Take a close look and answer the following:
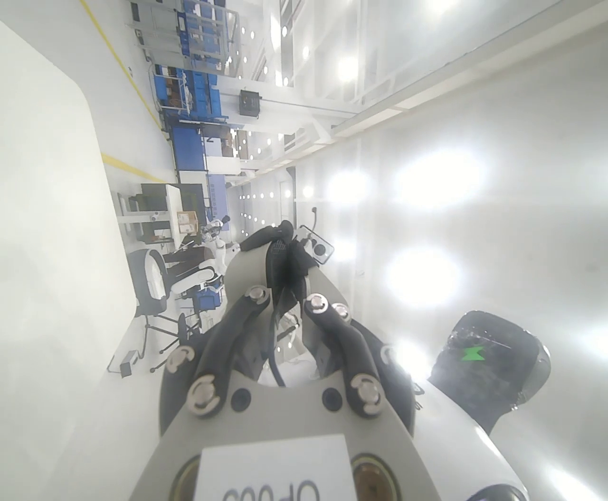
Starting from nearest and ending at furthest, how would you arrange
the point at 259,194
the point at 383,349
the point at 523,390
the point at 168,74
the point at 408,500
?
the point at 408,500, the point at 383,349, the point at 523,390, the point at 168,74, the point at 259,194

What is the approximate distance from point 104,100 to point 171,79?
3598 mm

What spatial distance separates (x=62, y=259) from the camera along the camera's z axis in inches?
14.27

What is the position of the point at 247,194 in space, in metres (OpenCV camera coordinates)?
(-1.477, -1.789, 6.975)

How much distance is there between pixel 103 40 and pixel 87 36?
522 mm

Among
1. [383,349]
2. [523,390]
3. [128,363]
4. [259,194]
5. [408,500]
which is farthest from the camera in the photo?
[259,194]

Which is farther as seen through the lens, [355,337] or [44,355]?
[44,355]

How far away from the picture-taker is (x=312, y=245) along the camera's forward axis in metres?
0.317

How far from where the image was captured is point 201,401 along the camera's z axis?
5.8 cm

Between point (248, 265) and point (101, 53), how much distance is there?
372.6cm

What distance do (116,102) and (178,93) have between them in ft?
10.617

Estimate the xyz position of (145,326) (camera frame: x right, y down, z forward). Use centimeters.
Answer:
(-181.5, 95.9, 260.9)

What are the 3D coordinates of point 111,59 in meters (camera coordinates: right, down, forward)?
(-2.216, -2.331, 2.598)

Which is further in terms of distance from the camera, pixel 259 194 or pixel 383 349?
pixel 259 194

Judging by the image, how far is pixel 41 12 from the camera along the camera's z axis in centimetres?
142.4

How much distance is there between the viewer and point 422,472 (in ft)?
0.159

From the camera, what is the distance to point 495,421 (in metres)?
0.449

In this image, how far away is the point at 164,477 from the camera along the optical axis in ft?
0.157

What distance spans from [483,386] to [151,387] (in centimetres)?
333.8

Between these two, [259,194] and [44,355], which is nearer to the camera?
[44,355]

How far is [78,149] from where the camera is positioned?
0.451 metres

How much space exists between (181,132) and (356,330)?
7097 mm

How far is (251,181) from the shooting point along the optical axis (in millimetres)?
6942
